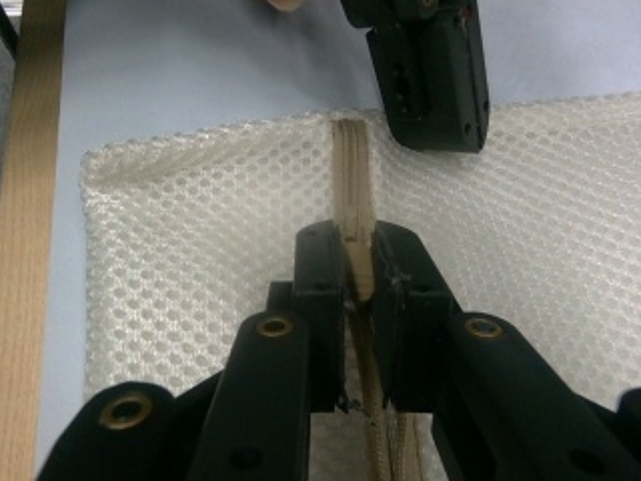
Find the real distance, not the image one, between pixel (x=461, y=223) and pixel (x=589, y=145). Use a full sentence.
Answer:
Pixel (x=589, y=145) lies at a distance from pixel (x=461, y=223) of about 53 mm.
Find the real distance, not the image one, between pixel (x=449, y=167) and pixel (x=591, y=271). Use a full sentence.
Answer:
Pixel (x=591, y=271) lies at a distance from pixel (x=449, y=167) of about 51 mm.
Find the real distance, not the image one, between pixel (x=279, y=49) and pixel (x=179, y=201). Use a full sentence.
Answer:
Pixel (x=179, y=201) lies at a distance from pixel (x=279, y=49) of about 69 mm.
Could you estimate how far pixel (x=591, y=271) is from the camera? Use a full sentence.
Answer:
The distance between the lens and pixel (x=591, y=271) is 127 mm.
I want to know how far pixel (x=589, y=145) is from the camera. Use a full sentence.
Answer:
The distance from the camera to pixel (x=589, y=145) is 141 mm.
